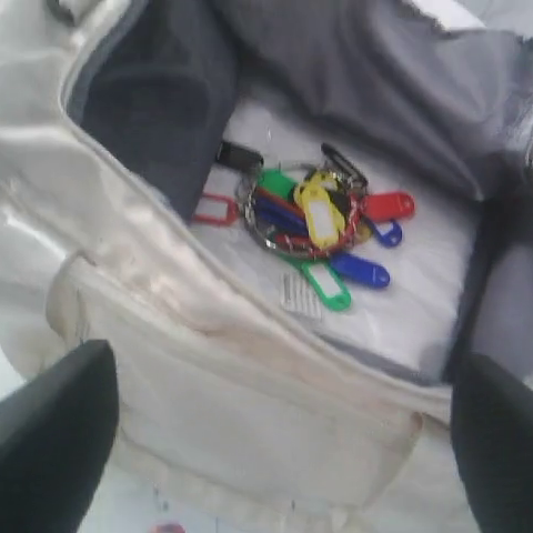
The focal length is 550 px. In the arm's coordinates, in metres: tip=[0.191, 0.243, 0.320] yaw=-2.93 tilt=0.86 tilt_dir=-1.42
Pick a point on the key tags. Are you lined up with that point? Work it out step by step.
Key tags: pixel (319, 222)
Where the gripper would land if lowered straight down: (244, 495)
Error right in the picture ≈ 0.043 m
Error up in the picture ≈ 0.175 m
Picture right, in the arm's axes = (cos(yaw), sin(yaw)) = (cos(-2.93), sin(-2.93)) = (-0.978, -0.210)
Picture up, in the arm's axes = (-sin(yaw), cos(yaw)) = (0.210, -0.978)
Move = error right · picture right + error up · picture up = 0.043 · (-0.978, -0.210) + 0.175 · (0.210, -0.978) = (-0.005, -0.180) m
Goal = tip + move = (0.191, 0.243) + (-0.005, -0.180) = (0.186, 0.063) m
Length of the move = √((-0.005)² + (-0.180)²) = 0.180 m
Lined up (within 0.02 m)? 0.180 ≥ 0.02, so no
